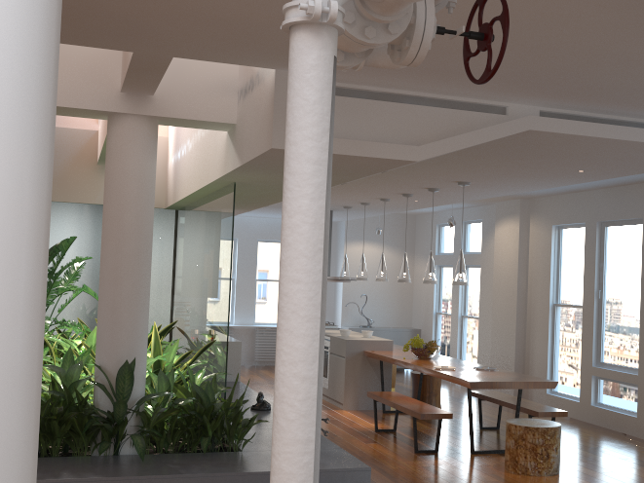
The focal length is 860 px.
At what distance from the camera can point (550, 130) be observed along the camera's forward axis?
531 centimetres

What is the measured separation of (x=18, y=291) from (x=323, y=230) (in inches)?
24.8

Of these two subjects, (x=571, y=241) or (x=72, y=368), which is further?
(x=571, y=241)

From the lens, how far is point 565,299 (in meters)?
10.6

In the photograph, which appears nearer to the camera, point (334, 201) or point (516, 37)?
point (516, 37)

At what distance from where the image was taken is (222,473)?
17.0 ft

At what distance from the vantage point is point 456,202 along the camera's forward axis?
10308 millimetres

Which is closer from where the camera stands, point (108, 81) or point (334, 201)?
point (108, 81)

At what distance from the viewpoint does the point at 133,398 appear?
5.70 metres

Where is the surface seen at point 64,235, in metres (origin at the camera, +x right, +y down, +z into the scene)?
(-2.85, -0.07, 9.78)

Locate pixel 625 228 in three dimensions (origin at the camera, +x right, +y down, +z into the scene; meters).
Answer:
(3.39, -0.15, 9.45)

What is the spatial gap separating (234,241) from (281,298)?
1313cm

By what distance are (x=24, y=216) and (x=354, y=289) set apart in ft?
43.6

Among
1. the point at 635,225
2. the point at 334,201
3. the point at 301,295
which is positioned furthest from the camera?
the point at 334,201

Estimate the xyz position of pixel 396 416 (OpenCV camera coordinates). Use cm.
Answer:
(76, 180, 886)

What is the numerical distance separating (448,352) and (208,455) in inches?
336

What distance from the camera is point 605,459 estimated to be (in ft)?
25.5

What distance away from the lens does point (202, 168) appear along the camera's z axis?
7.33 metres

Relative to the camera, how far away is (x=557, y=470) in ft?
23.2

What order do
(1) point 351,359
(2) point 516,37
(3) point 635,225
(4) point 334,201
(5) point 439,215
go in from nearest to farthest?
(2) point 516,37 → (3) point 635,225 → (1) point 351,359 → (4) point 334,201 → (5) point 439,215

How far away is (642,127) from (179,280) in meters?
5.48

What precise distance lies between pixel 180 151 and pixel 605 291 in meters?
5.00

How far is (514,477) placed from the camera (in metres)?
6.91
